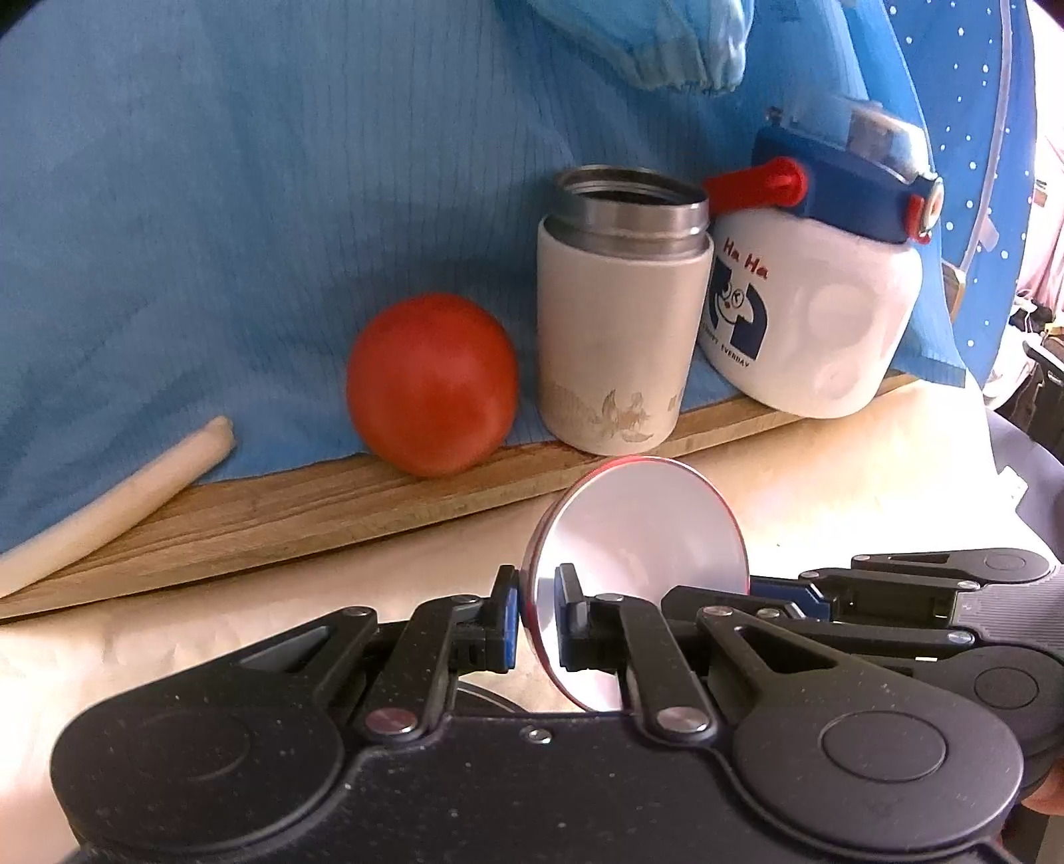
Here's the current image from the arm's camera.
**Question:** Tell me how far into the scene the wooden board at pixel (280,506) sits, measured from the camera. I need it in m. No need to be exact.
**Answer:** ~0.19 m

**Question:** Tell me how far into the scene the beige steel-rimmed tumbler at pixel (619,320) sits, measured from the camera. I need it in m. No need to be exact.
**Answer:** ~0.16 m

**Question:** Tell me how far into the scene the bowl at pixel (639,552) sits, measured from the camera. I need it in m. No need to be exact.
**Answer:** ~0.17 m

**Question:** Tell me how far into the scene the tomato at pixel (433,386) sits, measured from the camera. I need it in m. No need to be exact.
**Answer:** ~0.17 m

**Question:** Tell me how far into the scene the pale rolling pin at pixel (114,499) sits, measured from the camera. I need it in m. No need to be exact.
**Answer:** ~0.16 m

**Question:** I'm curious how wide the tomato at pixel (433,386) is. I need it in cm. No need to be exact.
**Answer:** ~7 cm

